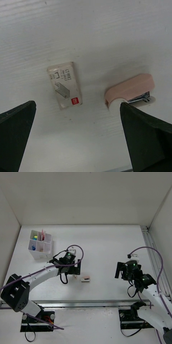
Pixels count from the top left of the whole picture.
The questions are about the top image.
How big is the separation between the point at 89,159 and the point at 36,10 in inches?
8.91

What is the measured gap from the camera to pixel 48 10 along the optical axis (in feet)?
0.481

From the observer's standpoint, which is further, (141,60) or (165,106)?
(165,106)

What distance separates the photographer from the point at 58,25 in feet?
0.502

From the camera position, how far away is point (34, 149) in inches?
8.14

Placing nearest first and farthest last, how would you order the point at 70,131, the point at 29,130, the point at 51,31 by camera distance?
the point at 29,130 < the point at 51,31 < the point at 70,131

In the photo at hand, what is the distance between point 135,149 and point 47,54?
0.429ft

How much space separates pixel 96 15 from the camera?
15.5cm

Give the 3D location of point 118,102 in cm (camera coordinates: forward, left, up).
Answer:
(16.8, -3.9, -1.9)

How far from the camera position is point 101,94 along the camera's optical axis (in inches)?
7.45

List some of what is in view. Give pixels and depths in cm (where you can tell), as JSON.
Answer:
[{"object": "clear staple box", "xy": [64, 89]}, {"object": "small pink stapler", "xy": [130, 94], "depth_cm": 16.8}]

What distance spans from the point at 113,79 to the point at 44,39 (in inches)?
3.82

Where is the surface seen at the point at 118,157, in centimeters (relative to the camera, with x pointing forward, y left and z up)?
(23.6, -5.5, -12.2)

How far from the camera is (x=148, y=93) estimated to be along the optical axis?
0.176 metres

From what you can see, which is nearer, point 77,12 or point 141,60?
point 77,12

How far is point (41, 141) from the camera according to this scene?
203 mm

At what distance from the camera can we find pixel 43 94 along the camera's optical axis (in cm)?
17.8

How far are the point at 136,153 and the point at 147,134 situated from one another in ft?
0.087
